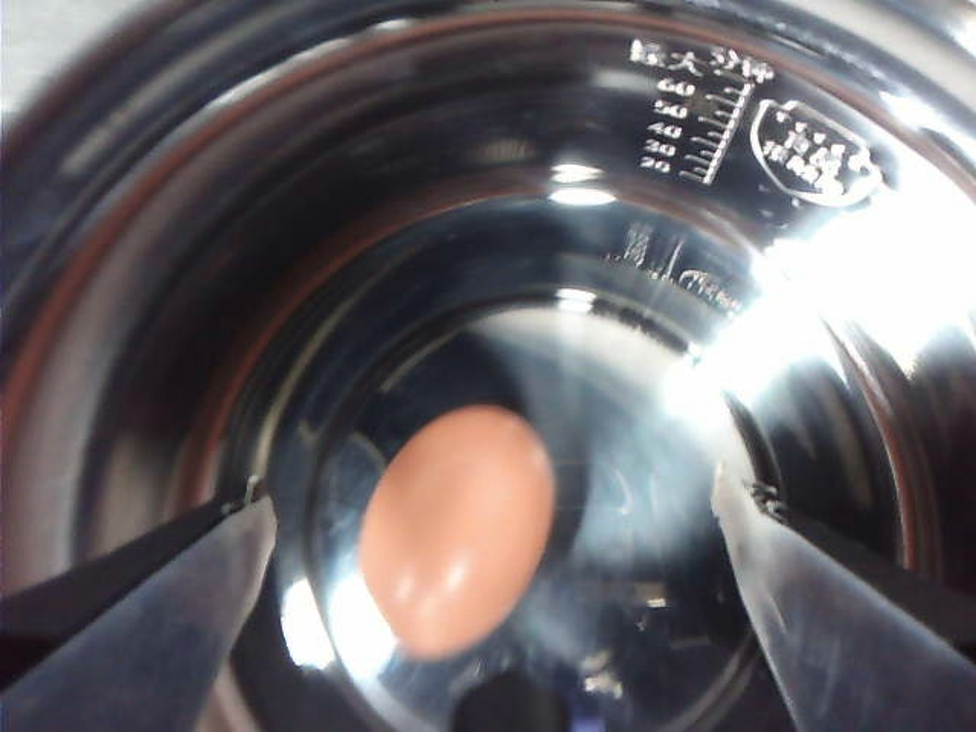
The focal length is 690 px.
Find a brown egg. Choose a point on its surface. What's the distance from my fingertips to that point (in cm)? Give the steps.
Where the fingertips would meet: pixel (499, 496), depth ≈ 13.4 cm
Brown egg: pixel (459, 511), depth ≈ 14.7 cm
Ahead = object depth - fingertip depth = 14.7 - 13.4 = 1.3 cm
Right of the fingertips ≈ -0.9 cm
Down from the fingertips ≈ 0.6 cm
Distance = sqrt(ahead^2 + right^2 + down^2) = sqrt(1.3^2 + (-0.9)^2 + 0.6^2) = 1.7 cm
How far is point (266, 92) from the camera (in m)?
0.138
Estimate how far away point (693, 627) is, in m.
0.195
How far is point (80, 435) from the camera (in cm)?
14.7
